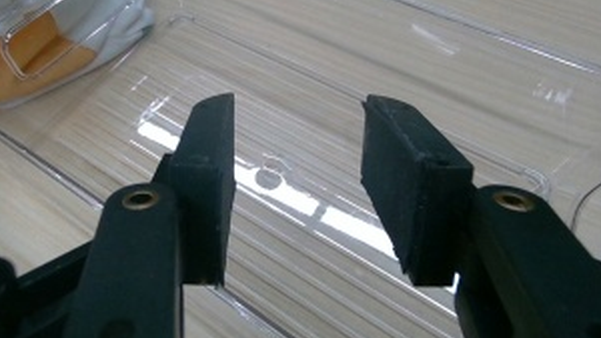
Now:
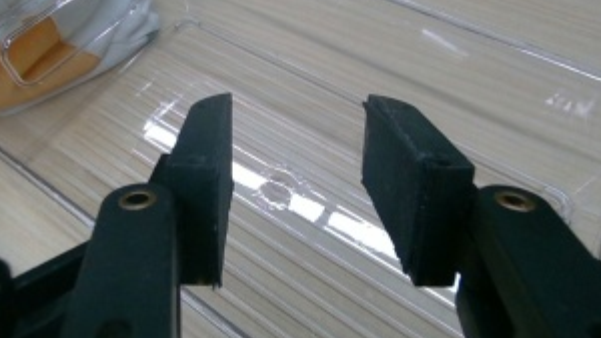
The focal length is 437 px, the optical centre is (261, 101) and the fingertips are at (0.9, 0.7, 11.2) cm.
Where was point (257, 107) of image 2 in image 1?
[249, 97]
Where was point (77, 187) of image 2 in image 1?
[77, 176]
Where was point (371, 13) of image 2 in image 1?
[361, 6]
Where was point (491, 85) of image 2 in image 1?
[477, 74]
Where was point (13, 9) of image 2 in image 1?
[14, 3]
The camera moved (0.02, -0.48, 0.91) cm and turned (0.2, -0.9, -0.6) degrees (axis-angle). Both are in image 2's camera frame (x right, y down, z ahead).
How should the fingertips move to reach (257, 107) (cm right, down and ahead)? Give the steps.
In image 1: (249, 97)
Lens distortion: small
Corrected for the turn = (249, 97) rotated by (-0.2, 0.9, 0.6) degrees = (256, 98)
Parallax in y = 98 - 107 = -9 px, too small to triangulate
Estimated depth ~ 26.0 cm
Right of the camera = (x - centre x) * depth / focal length = (257 - 261) * 26.0 / 437 = -0.2 cm
Down from the camera = (y - centre y) * depth / focal length = (107 - 101) * 26.0 / 437 = 0.4 cm
Offset = (right, down, depth) - fingertips = (-0.2, 0.4, 26.0) - (0.9, 0.7, 11.2) = (-1.1, -0.3, 14.8) cm
Between the fingers? no
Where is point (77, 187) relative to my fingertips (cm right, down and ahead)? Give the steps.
In image 1: (77, 176)
Lens distortion: small
Corrected for the turn = (77, 176) rotated by (-0.2, 0.9, 0.6) degrees = (84, 175)
Parallax in y = 175 - 187 = -12 px
Pixels from centre = 175 - 101 = 74 px
Depth = (focal length * move down - pixels from centre * move ahead) / parallax = (437 * (-0.48) - 74 * 0.91) / (-12) = (-209.76 - 67.34) / (-12) = -277.1 / (-12) = 23.1 cm
Right of the camera = (x - centre x) * depth / focal length = (77 - 261) * 23.1 / 437 = -9.7 cm
Down from the camera = (y - centre y) * depth / focal length = (187 - 101) * 23.1 / 437 = 4.5 cm
Offset = (right, down, depth) - fingertips = (-9.7, 4.5, 23.1) - (0.9, 0.7, 11.2) = (-10.6, 3.8, 11.9) cm
Between the fingers? no
